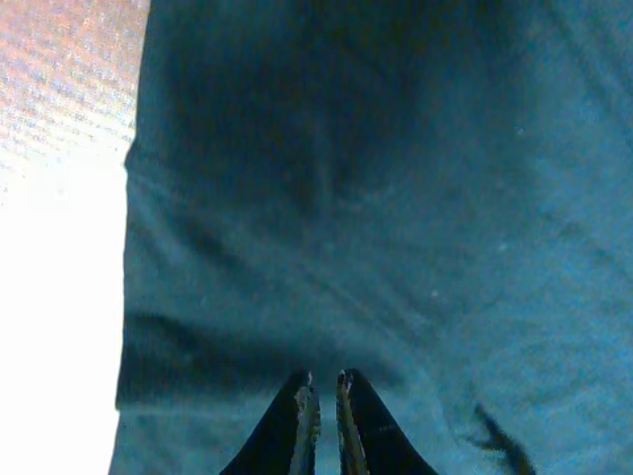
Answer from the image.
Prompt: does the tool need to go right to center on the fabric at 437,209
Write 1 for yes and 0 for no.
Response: 1

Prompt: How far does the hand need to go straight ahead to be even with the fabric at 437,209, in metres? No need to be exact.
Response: approximately 0.06 metres

